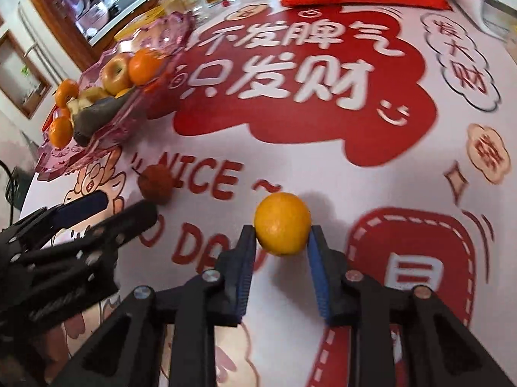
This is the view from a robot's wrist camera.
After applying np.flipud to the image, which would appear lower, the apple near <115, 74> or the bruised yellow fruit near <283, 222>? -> The apple.
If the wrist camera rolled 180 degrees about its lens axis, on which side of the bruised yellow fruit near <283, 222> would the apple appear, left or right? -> Right.
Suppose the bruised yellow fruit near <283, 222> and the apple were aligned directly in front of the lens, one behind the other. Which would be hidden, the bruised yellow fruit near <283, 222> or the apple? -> The apple.
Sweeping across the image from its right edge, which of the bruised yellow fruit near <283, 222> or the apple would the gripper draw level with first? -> The bruised yellow fruit.
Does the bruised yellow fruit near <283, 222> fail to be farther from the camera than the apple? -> Yes.
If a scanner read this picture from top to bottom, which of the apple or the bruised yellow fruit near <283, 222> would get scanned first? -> The apple.
